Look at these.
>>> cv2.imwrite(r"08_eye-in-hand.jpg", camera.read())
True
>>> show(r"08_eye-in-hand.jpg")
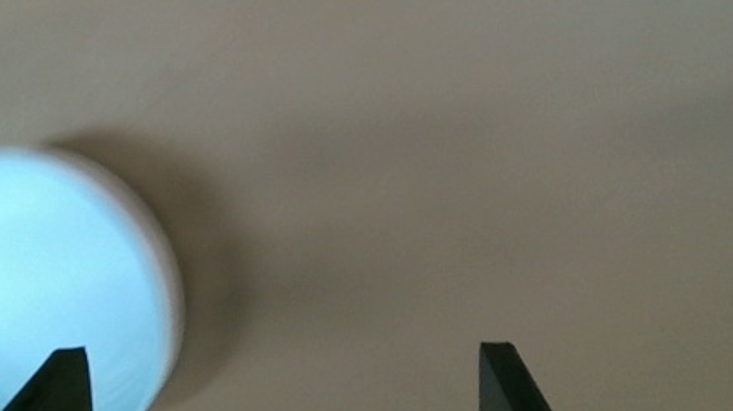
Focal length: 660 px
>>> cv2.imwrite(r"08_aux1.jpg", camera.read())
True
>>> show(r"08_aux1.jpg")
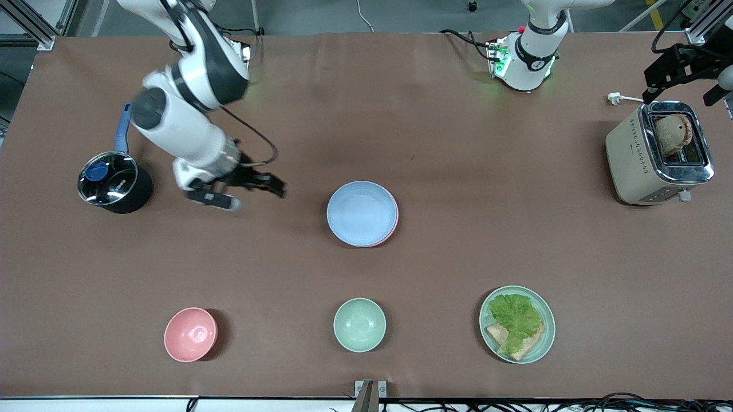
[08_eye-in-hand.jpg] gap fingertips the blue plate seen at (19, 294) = 13 inches
